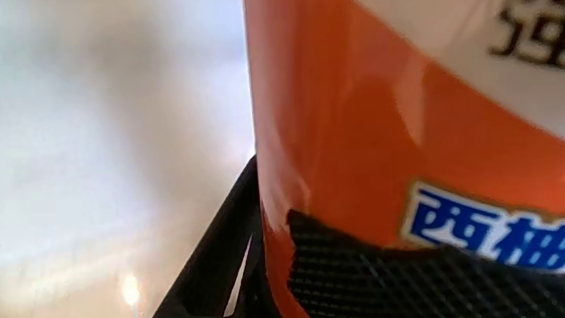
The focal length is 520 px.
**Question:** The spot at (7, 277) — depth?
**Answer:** 62.3 cm

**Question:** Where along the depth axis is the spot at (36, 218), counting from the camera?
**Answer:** 57.9 cm

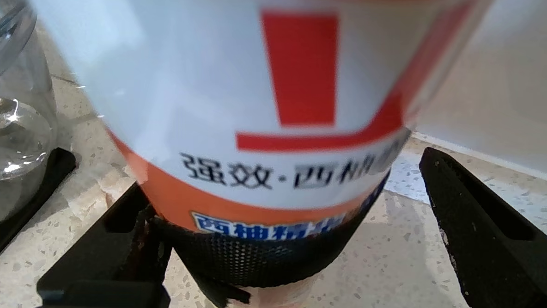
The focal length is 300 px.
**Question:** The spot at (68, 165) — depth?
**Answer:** 18.5 cm

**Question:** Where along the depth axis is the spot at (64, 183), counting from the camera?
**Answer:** 18.6 cm

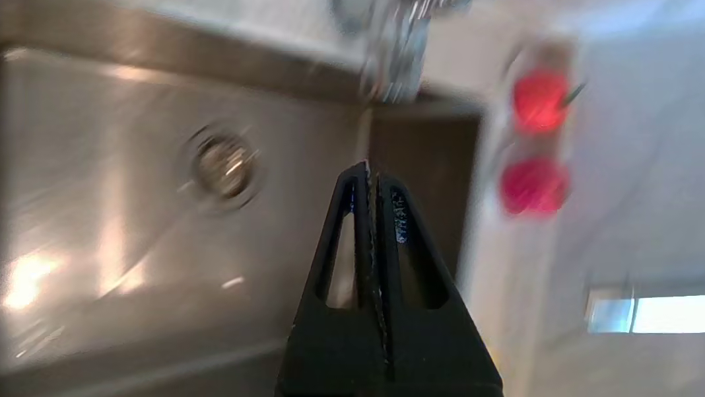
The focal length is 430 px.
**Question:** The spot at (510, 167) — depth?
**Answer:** 59.0 cm

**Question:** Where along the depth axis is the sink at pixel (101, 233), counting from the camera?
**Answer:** 46.0 cm

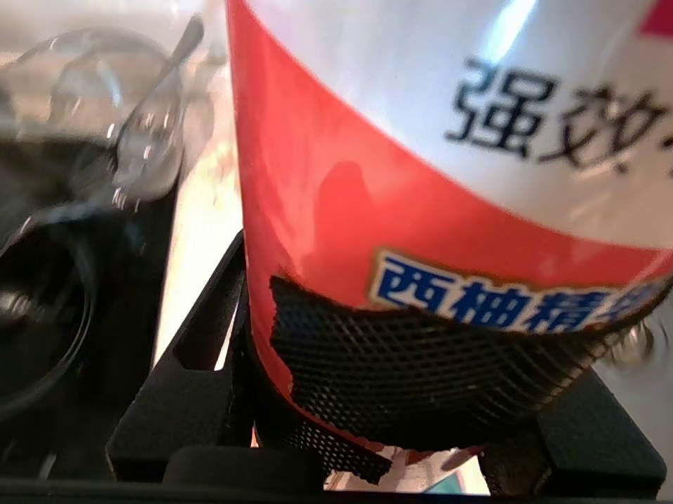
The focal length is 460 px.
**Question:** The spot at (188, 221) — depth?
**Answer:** 45.2 cm

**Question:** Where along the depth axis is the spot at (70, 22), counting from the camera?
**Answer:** 40.5 cm

